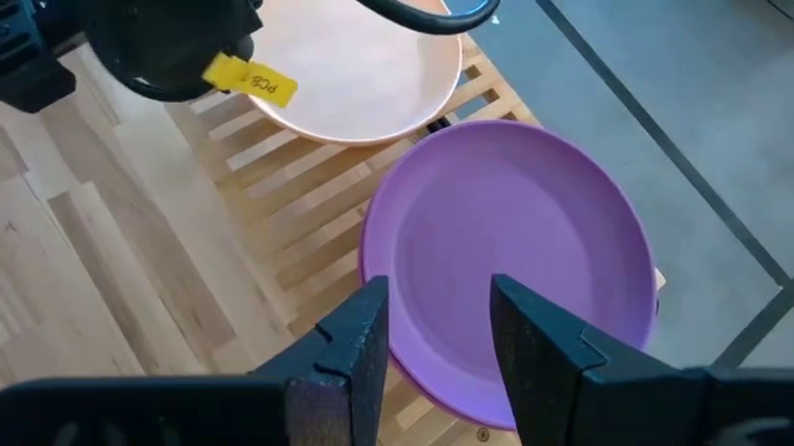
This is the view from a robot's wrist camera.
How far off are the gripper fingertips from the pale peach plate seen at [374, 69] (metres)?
Approximately 0.270 m.
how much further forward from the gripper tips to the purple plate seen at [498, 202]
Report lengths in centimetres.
17.4 cm.
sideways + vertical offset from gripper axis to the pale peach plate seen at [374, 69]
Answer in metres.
Move 0.036 m to the left and 0.058 m up.
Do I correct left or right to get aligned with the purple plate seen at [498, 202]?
Hmm, right.
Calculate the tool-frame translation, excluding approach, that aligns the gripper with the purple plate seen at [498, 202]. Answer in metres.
Aligning the claw with the purple plate seen at [498, 202] in gripper coordinates takes 0.055 m to the right and 0.030 m down.
